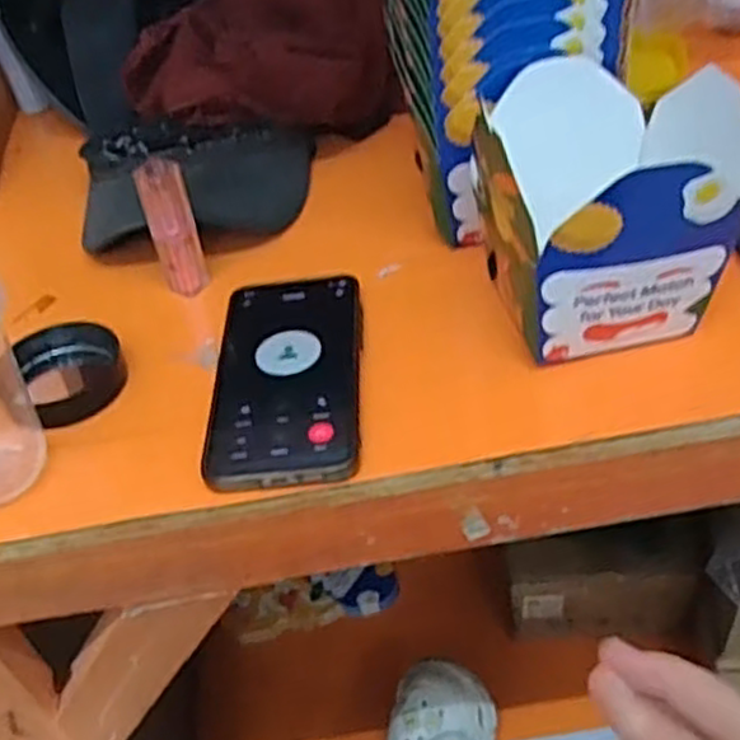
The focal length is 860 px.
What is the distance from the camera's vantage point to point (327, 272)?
55.0 centimetres

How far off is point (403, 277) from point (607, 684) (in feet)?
1.16

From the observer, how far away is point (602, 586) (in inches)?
38.87

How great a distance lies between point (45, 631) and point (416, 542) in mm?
263

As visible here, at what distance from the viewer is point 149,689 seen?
51.3cm

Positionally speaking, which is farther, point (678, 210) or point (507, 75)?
point (507, 75)

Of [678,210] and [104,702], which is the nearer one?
[678,210]

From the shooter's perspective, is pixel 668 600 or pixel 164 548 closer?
pixel 164 548

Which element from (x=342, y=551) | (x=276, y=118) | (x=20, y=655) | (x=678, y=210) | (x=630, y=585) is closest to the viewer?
(x=678, y=210)

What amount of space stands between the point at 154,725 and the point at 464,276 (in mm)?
633

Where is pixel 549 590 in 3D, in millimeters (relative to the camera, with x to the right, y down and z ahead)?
(217, 268, 1019)

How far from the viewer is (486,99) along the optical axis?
48.7 cm

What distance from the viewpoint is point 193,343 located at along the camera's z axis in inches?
20.24

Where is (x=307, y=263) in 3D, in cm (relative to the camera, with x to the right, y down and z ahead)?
(-4.0, -6.4, 56.0)

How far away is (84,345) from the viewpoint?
1.667ft

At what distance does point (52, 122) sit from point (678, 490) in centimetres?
60.6

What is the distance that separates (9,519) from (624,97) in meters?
0.40

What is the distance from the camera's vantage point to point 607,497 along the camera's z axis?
44.9cm

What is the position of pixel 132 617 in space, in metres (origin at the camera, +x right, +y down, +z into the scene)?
(-0.134, 0.140, 0.470)

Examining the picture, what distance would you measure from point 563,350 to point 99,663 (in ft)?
1.05

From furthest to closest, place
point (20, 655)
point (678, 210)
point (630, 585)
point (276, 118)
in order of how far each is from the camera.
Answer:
point (630, 585) > point (276, 118) > point (20, 655) > point (678, 210)

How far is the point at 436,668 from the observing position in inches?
38.00

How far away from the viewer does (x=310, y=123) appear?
0.64 m
